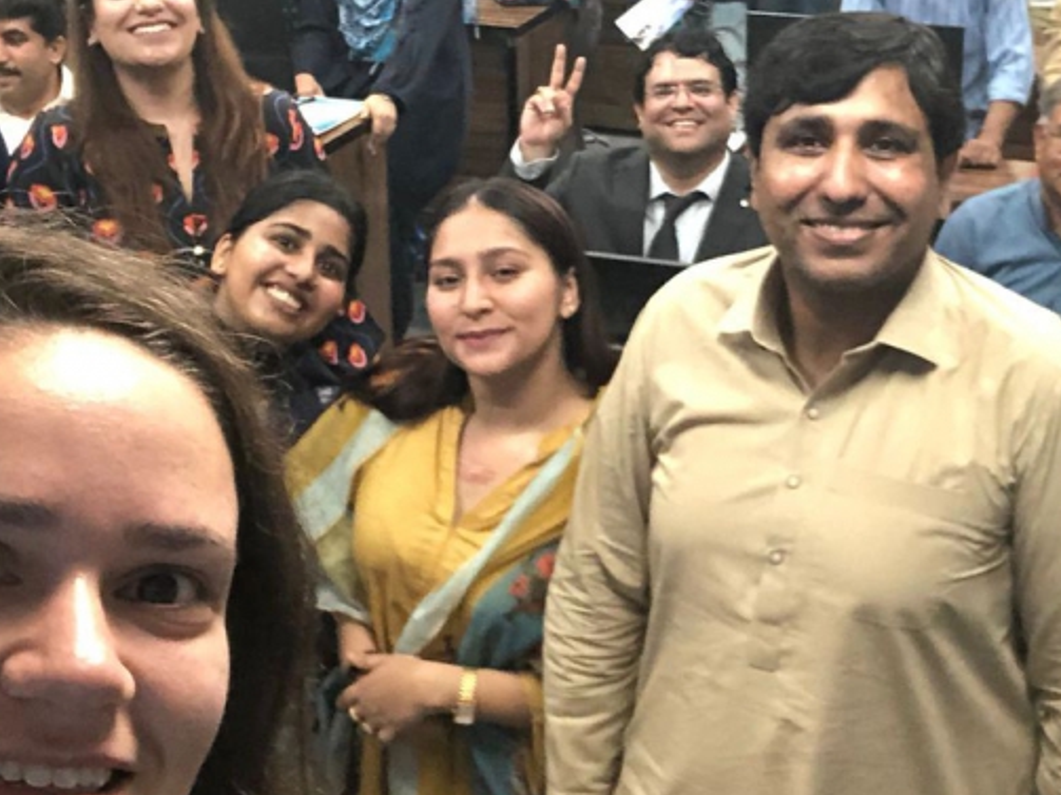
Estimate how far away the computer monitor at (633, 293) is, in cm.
281.1
